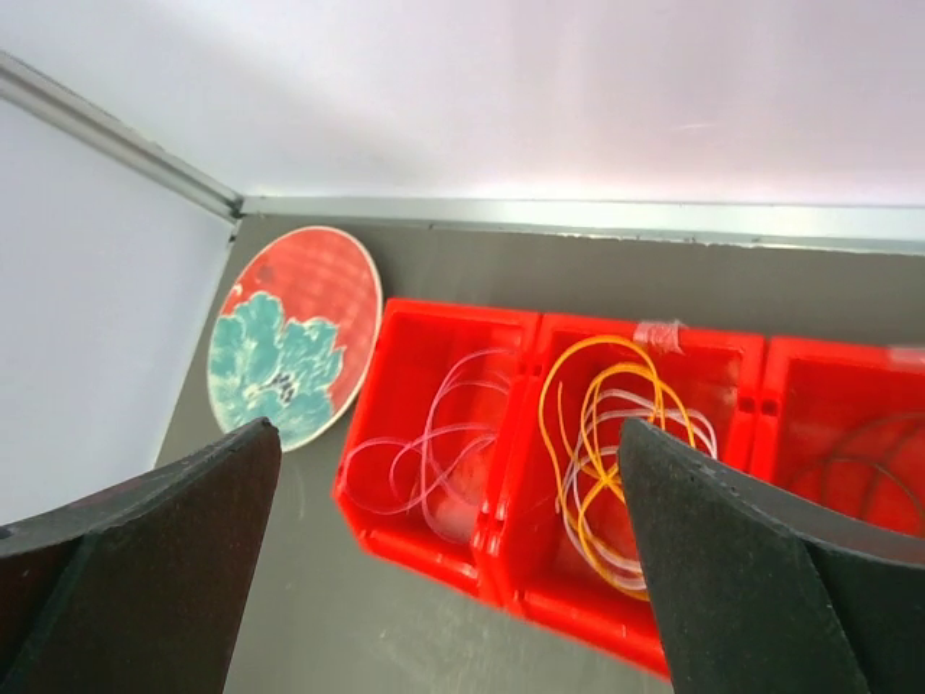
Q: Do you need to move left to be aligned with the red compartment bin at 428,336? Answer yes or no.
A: yes
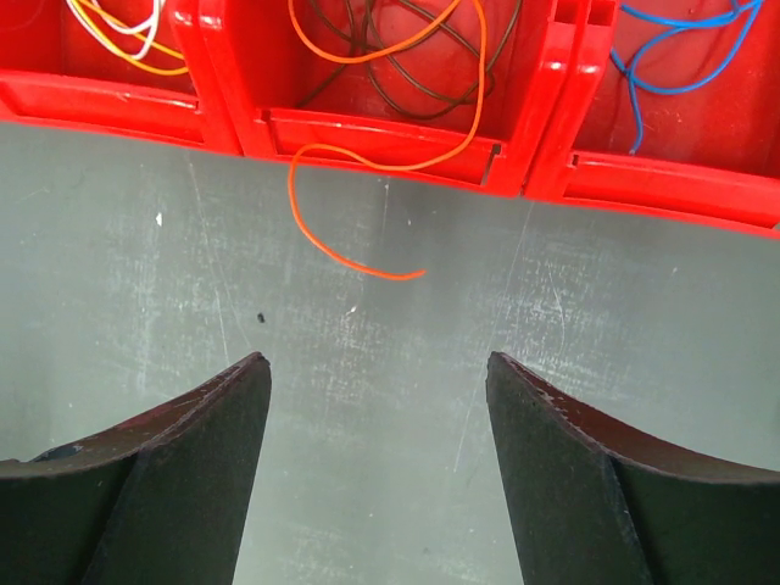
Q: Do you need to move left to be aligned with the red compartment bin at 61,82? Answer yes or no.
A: yes
